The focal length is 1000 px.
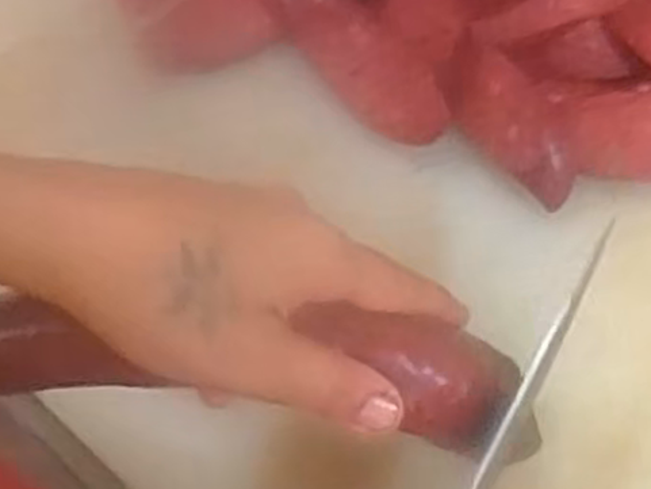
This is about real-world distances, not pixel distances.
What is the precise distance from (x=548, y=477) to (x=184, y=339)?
171 millimetres

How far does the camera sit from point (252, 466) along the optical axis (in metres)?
0.404

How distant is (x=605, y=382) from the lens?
406mm

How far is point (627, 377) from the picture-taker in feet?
1.334

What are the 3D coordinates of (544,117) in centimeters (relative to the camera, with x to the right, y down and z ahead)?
(9.4, -5.3, 43.0)

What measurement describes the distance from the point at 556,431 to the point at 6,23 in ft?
1.036

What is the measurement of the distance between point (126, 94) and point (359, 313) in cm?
21.2

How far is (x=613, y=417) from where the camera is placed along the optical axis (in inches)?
15.70

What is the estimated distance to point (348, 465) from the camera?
1.295 ft

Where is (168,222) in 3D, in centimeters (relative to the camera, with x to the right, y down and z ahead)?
(-4.4, -0.5, 29.4)

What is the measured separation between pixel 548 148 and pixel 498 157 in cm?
2.2

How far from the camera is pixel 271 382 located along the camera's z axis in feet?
0.979

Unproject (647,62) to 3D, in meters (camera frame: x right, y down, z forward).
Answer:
(0.140, -0.077, 0.438)

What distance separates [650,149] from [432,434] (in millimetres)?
172

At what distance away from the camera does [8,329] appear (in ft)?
1.181

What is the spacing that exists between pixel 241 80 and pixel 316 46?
0.039m

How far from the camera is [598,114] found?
1.410 feet

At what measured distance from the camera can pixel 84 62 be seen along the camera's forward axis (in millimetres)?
487
